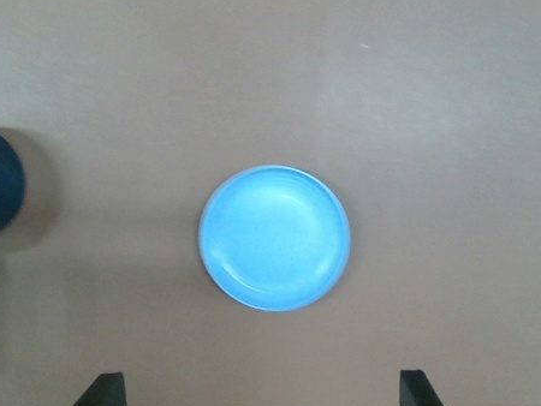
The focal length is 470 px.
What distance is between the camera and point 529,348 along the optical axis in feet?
2.099

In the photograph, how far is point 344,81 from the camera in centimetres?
61.5

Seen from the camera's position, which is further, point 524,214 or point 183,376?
point 183,376

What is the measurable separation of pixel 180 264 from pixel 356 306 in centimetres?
25.4

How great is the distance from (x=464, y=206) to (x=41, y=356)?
0.643 m

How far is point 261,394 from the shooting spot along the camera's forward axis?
26.55 inches

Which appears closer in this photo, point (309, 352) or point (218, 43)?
point (218, 43)

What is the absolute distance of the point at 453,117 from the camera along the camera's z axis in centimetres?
61.1

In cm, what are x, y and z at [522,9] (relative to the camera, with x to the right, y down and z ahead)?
(32.8, -25.3, 58.8)

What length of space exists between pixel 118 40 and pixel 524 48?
537mm

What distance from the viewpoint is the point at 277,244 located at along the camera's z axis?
64.0cm

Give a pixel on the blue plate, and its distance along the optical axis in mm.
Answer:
(275, 236), 639 mm

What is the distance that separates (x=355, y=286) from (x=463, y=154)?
23.3 cm

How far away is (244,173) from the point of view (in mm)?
616

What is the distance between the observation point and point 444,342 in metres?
0.647

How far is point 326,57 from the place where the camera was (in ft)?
2.012

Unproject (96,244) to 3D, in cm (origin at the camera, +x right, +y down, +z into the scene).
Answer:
(-24.4, 5.9, 66.5)
